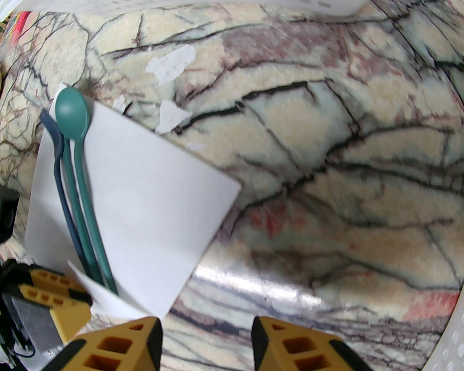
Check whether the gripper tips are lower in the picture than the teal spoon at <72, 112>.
Yes
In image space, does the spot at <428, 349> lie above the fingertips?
No
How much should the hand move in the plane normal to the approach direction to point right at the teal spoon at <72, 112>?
Left 10.5 centimetres; up 6.4 centimetres
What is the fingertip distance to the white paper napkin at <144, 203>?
8.4 centimetres
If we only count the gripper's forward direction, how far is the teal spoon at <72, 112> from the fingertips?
10.6 centimetres
